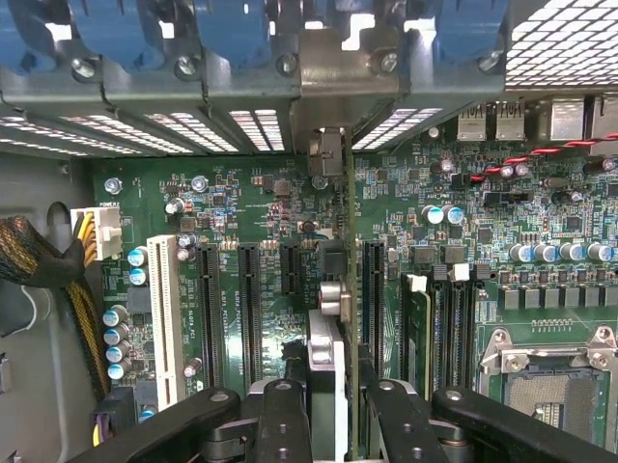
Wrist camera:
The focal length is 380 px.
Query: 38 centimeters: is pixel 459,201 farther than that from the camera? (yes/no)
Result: no
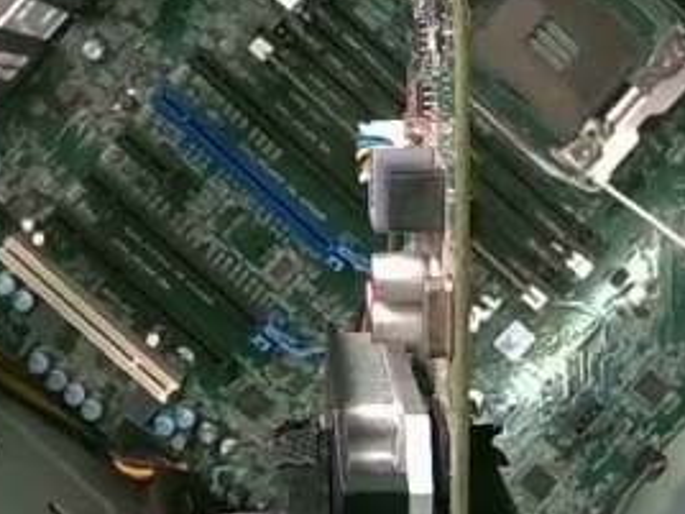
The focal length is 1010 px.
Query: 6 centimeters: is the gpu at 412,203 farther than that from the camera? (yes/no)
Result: yes
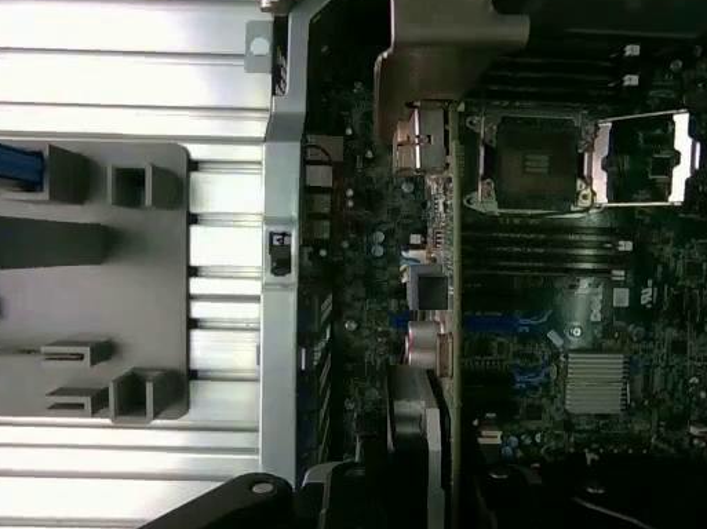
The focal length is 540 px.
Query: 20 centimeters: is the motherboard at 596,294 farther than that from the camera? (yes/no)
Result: yes
